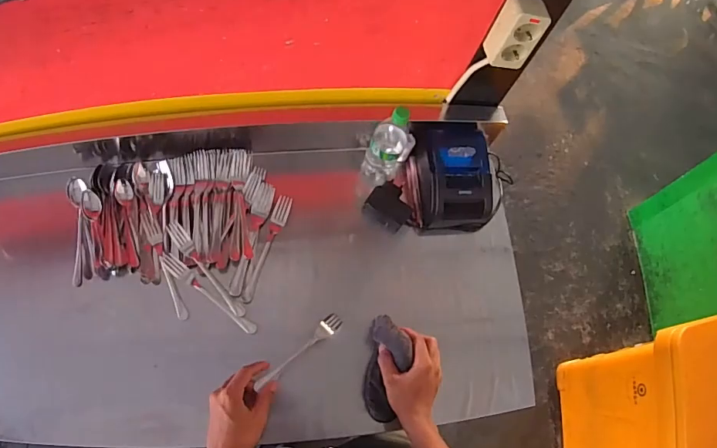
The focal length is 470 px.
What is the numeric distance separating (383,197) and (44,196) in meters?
0.572

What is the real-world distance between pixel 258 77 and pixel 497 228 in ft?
1.553

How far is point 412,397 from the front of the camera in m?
0.614

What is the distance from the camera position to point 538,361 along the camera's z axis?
1.615m

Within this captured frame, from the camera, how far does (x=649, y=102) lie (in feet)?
7.151

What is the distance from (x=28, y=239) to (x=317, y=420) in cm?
55.7

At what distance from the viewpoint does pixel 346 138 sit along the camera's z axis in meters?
0.866

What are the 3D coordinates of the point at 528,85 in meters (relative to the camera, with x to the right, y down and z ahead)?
(0.793, -0.637, 2.023)

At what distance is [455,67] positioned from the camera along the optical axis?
27.45 inches

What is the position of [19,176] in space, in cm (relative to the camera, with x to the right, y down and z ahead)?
(-59.5, -9.5, 68.1)

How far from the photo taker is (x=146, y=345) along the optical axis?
0.644 metres

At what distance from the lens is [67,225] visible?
26.20 inches

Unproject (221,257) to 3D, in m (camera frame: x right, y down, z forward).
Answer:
(-0.209, 0.051, 0.702)

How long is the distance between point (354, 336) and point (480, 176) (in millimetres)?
326

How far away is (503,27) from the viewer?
0.574 m

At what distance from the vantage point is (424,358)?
2.107 feet
